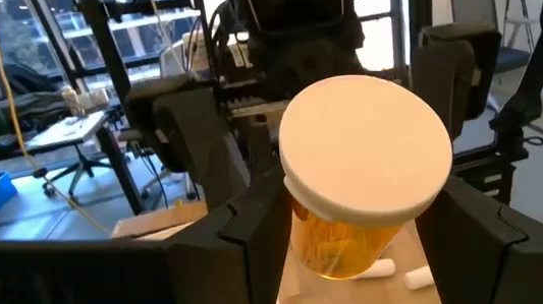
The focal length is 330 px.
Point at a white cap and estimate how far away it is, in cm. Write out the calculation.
Pixel: (367, 145)
Edge pixels: (280, 150), (451, 150)
Size in the image = 451 - 280 = 171 px
Actual size ≈ 4.5 cm
Depth = focal length × actual size / size in the image = 330 × 4.5 / 171 = 8.7 cm
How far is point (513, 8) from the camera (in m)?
3.221
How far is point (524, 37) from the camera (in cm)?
299.0
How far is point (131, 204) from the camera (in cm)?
219.4
